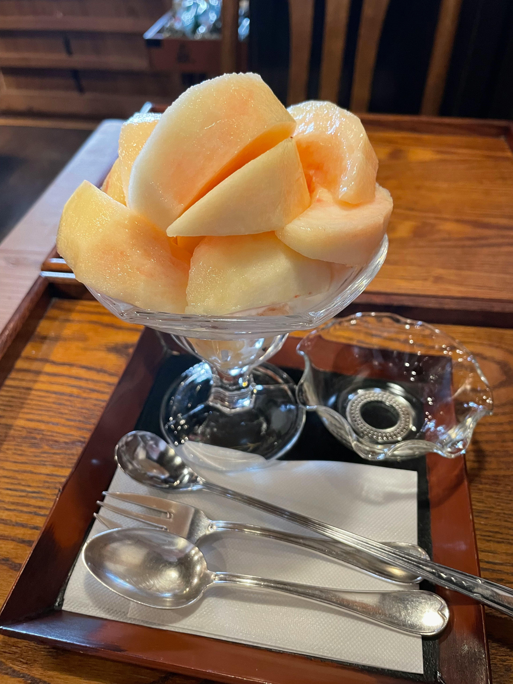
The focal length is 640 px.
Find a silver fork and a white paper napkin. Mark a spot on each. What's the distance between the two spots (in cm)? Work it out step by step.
Silver fork: pixel (206, 527), depth ≈ 27.1 cm
White paper napkin: pixel (273, 559), depth ≈ 26.6 cm
Gap across the image ≈ 3.1 cm
Depth gap = 27.1 − 26.6 = 0.5 cm
Straight-line distance = √(gap across the image² + depth gap²) = √(3.1² + 0.5²) = 3.1 cm
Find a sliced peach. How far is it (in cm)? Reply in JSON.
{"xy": [205, 143], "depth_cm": 22.7}
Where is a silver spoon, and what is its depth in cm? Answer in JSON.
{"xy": [191, 576], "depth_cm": 25.6}
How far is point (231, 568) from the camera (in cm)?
26.2
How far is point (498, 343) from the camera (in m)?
0.359
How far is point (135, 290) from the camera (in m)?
0.233
